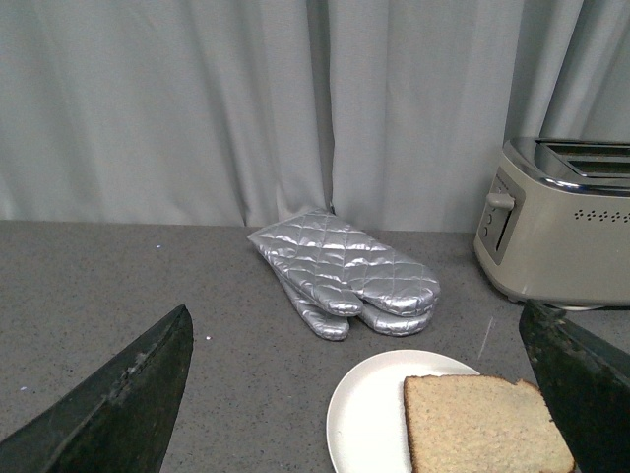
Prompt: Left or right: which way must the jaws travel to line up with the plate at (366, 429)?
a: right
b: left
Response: a

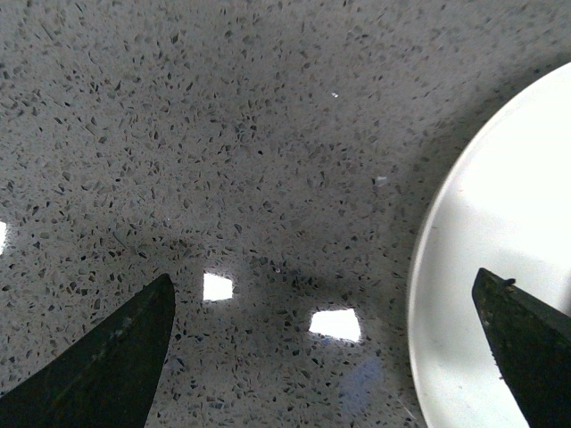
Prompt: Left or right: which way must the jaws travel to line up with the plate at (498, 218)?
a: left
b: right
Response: b

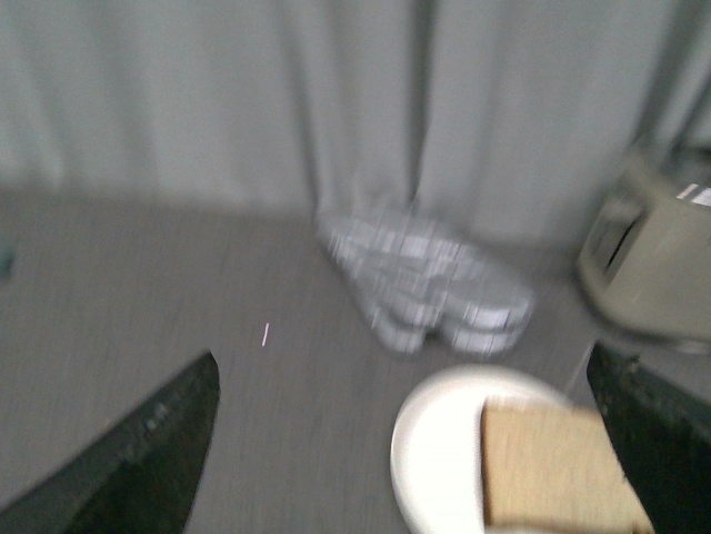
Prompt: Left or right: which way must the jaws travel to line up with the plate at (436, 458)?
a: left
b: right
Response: b

